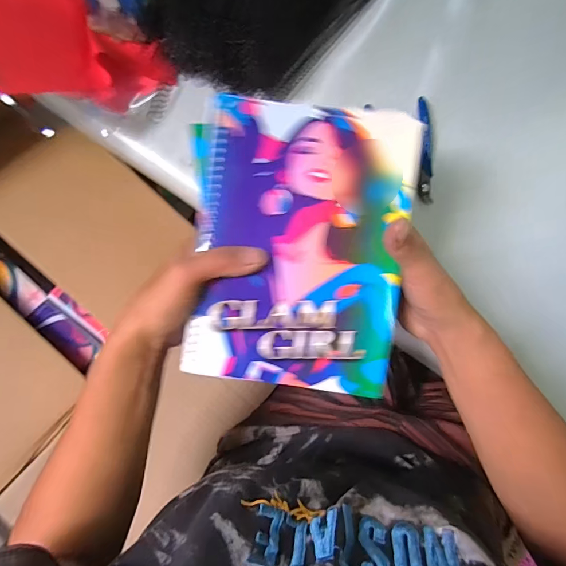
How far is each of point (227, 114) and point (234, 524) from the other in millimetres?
268

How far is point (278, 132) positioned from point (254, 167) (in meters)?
0.030

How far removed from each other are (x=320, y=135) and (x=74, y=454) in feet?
0.970

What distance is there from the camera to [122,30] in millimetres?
374

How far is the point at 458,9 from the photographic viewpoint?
1.436 ft

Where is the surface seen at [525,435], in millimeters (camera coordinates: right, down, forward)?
(171, 108, 259)

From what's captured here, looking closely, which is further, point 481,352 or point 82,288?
point 82,288

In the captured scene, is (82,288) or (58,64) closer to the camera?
(58,64)

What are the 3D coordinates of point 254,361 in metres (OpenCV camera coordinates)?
(-0.021, 0.058, 0.271)

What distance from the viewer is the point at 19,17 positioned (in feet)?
1.121

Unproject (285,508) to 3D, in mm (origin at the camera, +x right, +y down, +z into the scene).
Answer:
(2, 153, 249)

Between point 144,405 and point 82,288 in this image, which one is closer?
point 144,405

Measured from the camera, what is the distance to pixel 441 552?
0.727ft

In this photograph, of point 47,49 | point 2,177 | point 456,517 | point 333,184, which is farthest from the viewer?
point 2,177

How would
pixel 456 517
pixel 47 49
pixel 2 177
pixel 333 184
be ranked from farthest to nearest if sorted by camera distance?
pixel 2 177 → pixel 456 517 → pixel 47 49 → pixel 333 184

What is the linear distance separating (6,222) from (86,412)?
31.0cm

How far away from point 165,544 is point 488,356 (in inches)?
9.75

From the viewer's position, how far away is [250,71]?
0.375m

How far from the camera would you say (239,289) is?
26.8 cm

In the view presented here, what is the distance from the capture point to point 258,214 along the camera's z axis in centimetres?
26.5

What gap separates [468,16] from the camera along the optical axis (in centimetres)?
43.8

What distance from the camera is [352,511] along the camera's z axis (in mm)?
246

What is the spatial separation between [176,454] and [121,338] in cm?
27.0
